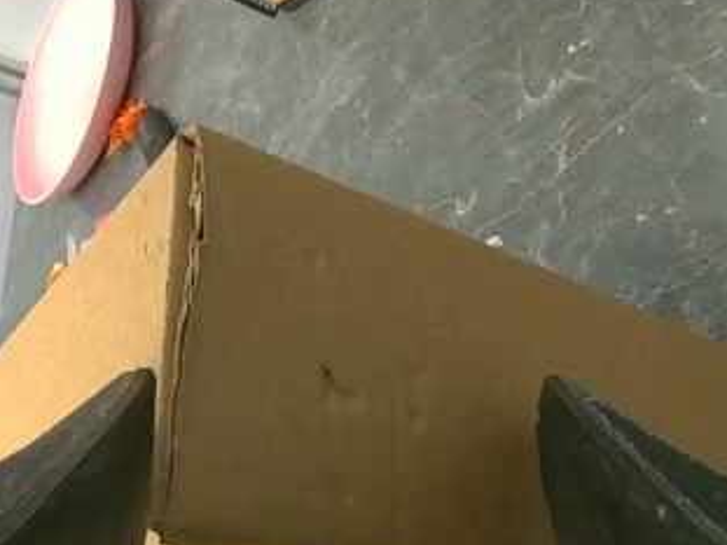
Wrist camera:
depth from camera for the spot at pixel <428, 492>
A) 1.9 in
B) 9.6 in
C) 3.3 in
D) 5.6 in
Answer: D
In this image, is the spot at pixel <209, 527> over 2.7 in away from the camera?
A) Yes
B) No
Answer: A
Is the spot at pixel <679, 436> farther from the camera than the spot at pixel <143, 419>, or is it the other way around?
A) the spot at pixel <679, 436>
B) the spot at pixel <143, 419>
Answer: A
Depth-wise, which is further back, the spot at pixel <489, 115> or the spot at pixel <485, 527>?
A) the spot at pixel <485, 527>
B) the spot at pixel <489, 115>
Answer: B
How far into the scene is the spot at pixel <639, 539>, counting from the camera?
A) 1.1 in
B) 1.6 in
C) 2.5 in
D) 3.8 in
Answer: D
